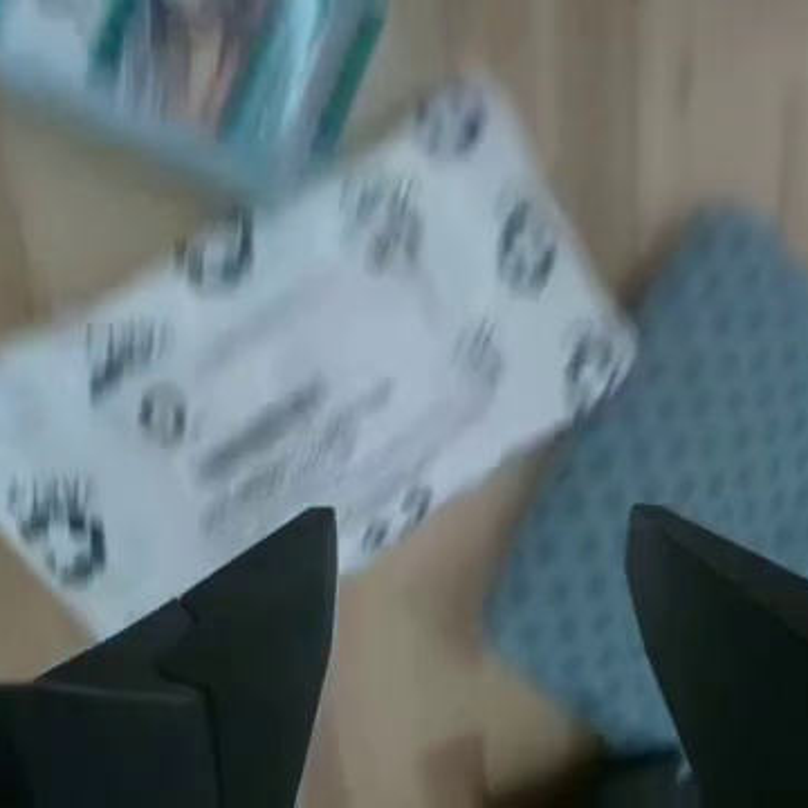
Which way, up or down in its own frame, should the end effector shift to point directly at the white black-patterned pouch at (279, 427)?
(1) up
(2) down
(2)
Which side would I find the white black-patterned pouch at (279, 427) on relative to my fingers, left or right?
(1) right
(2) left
(2)
